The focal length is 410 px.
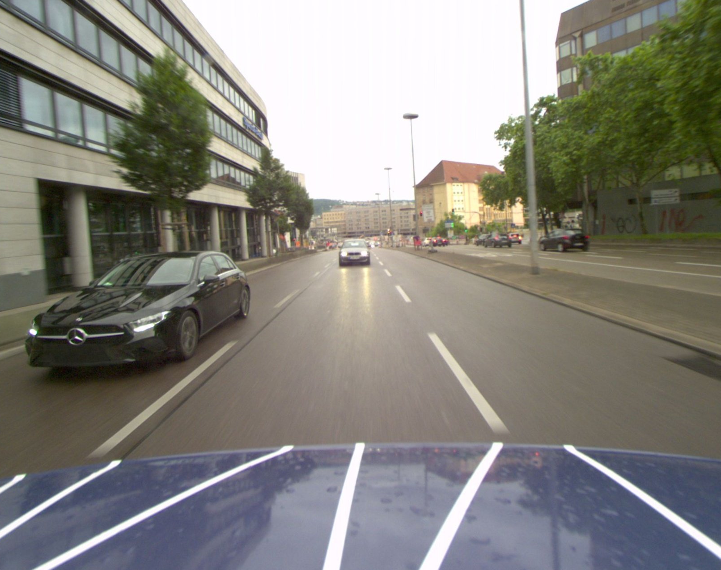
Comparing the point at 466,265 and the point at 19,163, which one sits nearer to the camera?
the point at 19,163

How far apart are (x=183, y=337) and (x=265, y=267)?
17263 millimetres

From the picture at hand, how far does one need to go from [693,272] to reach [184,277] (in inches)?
565

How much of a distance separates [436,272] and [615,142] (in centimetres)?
2102

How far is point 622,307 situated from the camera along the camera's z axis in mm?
7614

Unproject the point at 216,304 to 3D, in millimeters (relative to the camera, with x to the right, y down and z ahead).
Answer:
(-2290, 287, 6574)

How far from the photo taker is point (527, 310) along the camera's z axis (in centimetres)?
840

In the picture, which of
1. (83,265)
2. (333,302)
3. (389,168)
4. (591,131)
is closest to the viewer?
(333,302)

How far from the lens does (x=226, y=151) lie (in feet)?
102

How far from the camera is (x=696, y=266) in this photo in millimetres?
14080

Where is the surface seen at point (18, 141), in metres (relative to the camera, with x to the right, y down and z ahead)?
(-10.61, -4.45, 12.26)

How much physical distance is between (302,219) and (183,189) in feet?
95.7

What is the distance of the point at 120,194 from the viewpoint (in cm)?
1878

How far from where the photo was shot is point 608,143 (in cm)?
3088

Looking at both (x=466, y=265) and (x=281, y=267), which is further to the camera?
(x=281, y=267)

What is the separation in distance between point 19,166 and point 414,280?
1304 cm

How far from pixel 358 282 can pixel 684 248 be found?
71.2 feet

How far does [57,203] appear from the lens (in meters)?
17.5

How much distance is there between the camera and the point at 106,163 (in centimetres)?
1650

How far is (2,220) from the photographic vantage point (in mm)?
11790

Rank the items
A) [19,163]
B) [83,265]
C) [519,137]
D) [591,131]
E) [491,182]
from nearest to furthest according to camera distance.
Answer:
[19,163], [83,265], [591,131], [519,137], [491,182]

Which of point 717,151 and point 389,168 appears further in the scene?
point 389,168

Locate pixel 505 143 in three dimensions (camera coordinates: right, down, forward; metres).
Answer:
(17.12, -16.67, 46.46)
